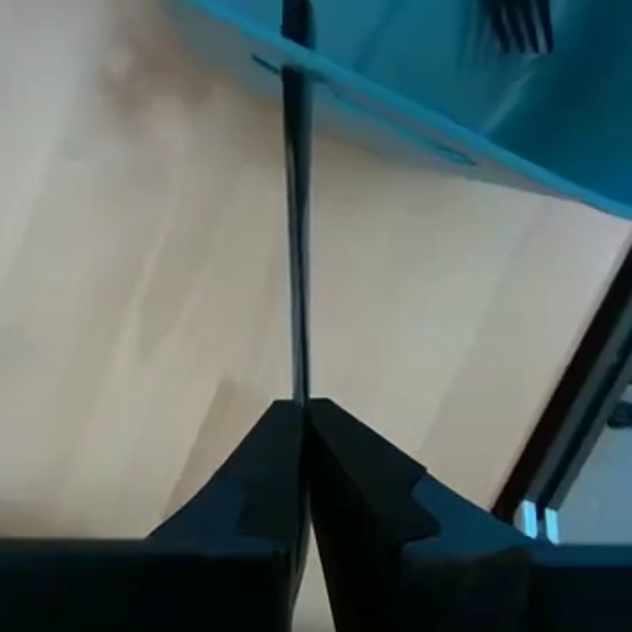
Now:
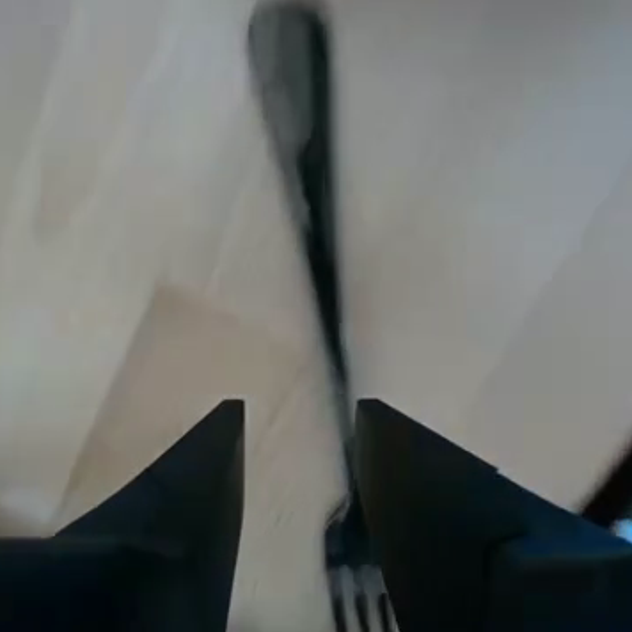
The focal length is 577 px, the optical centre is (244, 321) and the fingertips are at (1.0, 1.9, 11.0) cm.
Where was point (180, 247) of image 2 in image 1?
[234, 358]
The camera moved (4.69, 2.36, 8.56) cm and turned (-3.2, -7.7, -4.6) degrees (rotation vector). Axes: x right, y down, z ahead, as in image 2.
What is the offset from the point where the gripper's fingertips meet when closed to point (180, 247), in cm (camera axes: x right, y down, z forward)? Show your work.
Match in image 1: (234, 358)
Lens distortion: small
With the camera's turn undone = (234, 358) rotated by (3.2, 7.7, 4.6) degrees = (310, 328)
Disparity in x = 310 - 180 = 130 px
Pixels from centre = 310 - 244 = 66 px
Depth = (focal length * move right - pixels from centre * move ahead) / disparity = (577 * 4.69 - 66 * 8.56) / 130 = (2706.13 - 564.96) / 130 = 2141.17 / 130 = 16.5 cm
Right of the camera = (x - centre x) * depth / focal length = (180 - 244) * 16.5 / 577 = -1.8 cm
Down from the camera = (y - centre y) * depth / focal length = (247 - 321) * 16.5 / 577 = -2.1 cm
From the fingertips = (right, down, depth) - fingertips = (-1.8, -2.1, 16.5) - (1.0, 1.9, 11.0) = (-2.8, -4.0, 5.5) cm
Would the fingertips close on that exact spot? no
